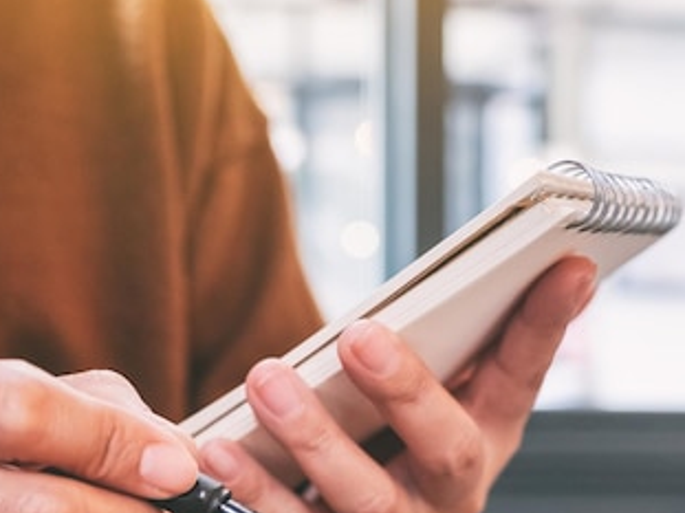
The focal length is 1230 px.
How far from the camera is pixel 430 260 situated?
0.56 meters

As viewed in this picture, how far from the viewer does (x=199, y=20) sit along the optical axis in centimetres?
111

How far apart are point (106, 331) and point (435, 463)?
42 centimetres

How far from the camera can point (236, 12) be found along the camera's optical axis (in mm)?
3314

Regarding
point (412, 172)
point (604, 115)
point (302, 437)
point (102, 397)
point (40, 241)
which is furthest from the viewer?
point (604, 115)

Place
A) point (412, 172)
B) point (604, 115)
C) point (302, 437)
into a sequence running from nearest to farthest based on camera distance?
point (302, 437), point (412, 172), point (604, 115)

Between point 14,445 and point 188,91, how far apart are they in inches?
27.9

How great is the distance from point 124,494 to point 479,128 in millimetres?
2868

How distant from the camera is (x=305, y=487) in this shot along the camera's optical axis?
2.55ft

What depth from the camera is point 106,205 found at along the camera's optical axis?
103 centimetres

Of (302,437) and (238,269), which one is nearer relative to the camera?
(302,437)

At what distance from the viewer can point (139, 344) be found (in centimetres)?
101

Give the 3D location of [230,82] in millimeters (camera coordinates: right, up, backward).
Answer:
(-101, 156, -1114)

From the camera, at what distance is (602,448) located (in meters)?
1.77

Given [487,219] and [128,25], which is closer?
[487,219]

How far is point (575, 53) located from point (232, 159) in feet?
12.5

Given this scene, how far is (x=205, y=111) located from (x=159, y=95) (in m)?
0.04

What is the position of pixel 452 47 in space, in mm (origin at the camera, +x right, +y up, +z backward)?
(160, 306, -1848)

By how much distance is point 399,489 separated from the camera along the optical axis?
0.70 meters

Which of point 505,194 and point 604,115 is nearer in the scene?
point 505,194

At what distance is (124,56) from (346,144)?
1897 millimetres

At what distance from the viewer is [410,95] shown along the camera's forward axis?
179cm

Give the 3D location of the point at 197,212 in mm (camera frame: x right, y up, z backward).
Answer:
(-128, 39, -1079)
